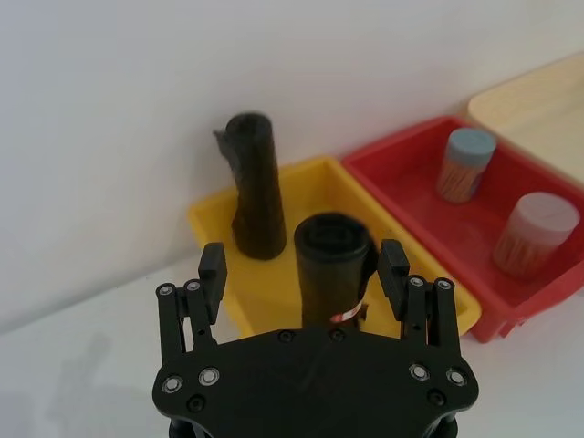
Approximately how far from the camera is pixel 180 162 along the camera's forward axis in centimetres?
33.4

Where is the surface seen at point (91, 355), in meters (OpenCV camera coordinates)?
(-0.189, 0.128, 0.337)

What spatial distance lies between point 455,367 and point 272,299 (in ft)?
0.910

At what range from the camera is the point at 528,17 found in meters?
0.451

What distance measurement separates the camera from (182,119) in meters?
0.307

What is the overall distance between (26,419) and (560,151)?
70.4 cm

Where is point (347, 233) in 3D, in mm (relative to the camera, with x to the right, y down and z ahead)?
(35, 8, 223)

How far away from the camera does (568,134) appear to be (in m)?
0.540

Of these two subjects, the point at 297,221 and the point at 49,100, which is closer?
the point at 49,100

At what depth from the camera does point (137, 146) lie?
0.299 m

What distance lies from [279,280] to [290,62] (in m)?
0.221

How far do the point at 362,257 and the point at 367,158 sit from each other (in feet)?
0.798

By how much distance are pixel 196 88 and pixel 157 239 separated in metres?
0.171

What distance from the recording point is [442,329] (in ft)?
0.450

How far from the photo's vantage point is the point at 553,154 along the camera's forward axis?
510 millimetres

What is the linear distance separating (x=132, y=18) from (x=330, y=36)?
17.3cm

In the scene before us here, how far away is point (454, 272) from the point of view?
30.1 cm

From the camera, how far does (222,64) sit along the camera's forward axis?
296mm

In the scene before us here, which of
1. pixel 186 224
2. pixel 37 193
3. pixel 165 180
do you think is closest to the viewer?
pixel 37 193

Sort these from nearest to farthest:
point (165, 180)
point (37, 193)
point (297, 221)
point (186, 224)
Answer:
point (37, 193) < point (165, 180) < point (186, 224) < point (297, 221)

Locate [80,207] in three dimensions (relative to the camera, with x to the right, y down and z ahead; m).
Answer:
(-0.183, -0.011, 0.310)

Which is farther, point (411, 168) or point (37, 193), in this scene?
point (411, 168)

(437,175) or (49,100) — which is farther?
(437,175)
